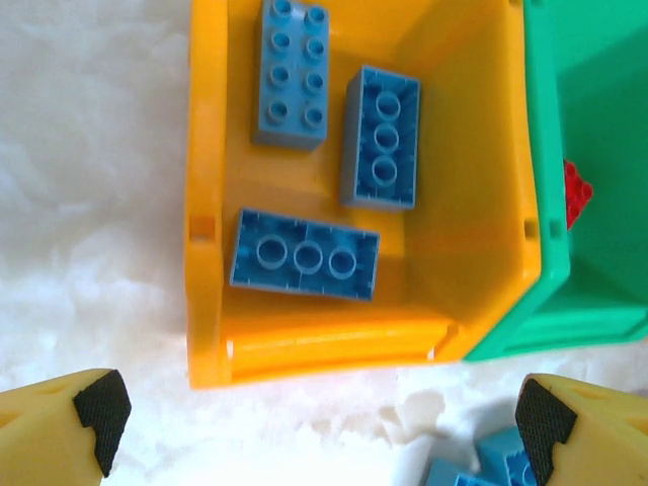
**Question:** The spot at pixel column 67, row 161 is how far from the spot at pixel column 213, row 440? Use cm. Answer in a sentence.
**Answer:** The actual distance between the spot at pixel column 213, row 440 and the spot at pixel column 67, row 161 is close to 13.7 centimetres.

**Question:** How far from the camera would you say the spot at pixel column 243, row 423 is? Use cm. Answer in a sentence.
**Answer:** The z-distance from the camera to the spot at pixel column 243, row 423 is 18.2 centimetres.

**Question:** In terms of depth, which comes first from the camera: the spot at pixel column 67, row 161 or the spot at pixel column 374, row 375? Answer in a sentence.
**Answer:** The spot at pixel column 67, row 161 and the spot at pixel column 374, row 375 differ in depth, and the closer of them is the spot at pixel column 67, row 161.

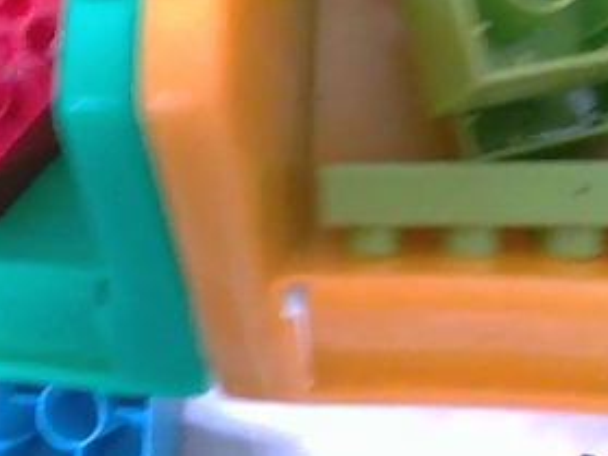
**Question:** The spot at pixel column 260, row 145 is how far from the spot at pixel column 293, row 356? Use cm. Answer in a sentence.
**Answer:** The actual distance between the spot at pixel column 293, row 356 and the spot at pixel column 260, row 145 is close to 3.4 centimetres.

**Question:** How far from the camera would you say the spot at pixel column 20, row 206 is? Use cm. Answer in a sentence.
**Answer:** The z-distance from the camera to the spot at pixel column 20, row 206 is 17.8 centimetres.

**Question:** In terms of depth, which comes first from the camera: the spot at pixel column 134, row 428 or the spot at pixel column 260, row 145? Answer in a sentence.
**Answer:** The spot at pixel column 134, row 428 and the spot at pixel column 260, row 145 differ in depth, and the closer of them is the spot at pixel column 260, row 145.

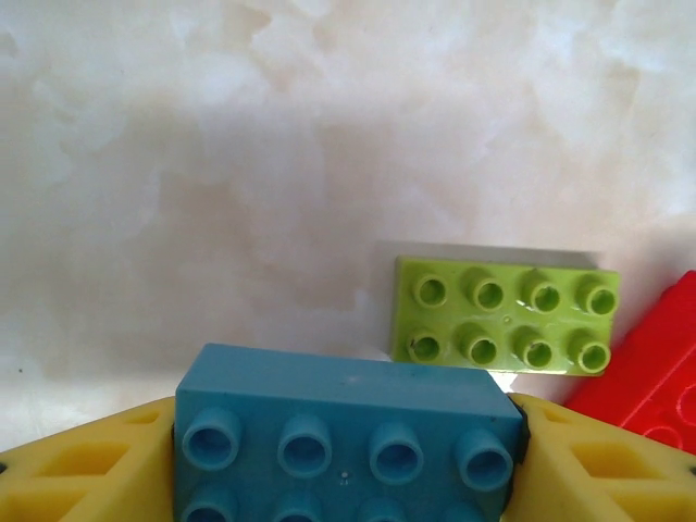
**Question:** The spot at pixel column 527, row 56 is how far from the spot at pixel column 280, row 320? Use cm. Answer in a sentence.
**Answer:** The actual distance between the spot at pixel column 280, row 320 and the spot at pixel column 527, row 56 is close to 10.5 centimetres.

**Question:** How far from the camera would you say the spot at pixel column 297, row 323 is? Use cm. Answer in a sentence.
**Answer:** The z-distance from the camera to the spot at pixel column 297, row 323 is 12.8 centimetres.

